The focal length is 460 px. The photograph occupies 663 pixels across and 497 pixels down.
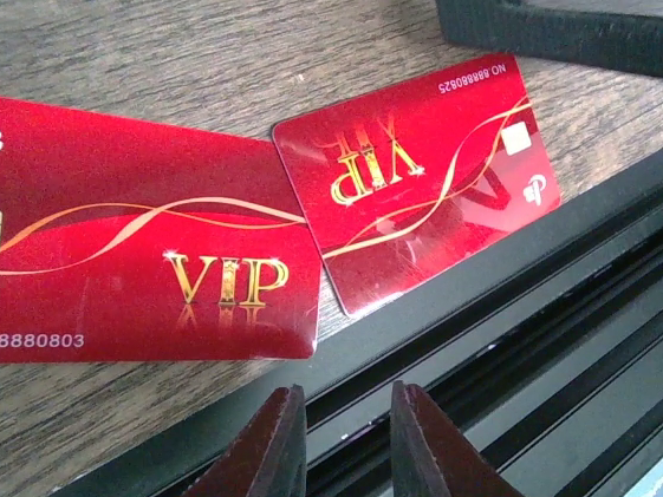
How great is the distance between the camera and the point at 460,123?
0.137 m

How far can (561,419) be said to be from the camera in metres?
0.149

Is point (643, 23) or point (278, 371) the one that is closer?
point (643, 23)

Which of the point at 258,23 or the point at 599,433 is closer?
the point at 258,23

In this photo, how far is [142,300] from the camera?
0.344 ft

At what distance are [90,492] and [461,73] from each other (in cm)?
14.4

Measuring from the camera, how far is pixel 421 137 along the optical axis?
0.132 meters

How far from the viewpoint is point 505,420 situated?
0.460 ft

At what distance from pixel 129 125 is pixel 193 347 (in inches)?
2.06

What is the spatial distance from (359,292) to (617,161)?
0.112 metres

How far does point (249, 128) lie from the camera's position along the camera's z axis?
0.375 ft

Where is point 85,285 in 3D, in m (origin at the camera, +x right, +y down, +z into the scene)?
(-0.053, 0.008, 0.101)

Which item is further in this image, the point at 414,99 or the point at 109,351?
the point at 414,99

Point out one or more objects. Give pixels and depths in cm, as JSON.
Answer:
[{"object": "black rail", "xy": [531, 348], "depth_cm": 15.0}]

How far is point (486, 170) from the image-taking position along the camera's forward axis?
0.459ft

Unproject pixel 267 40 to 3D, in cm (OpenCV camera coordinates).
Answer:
(-1.6, -5.2, 11.6)

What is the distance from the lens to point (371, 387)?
0.130 meters

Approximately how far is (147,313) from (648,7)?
0.203 meters
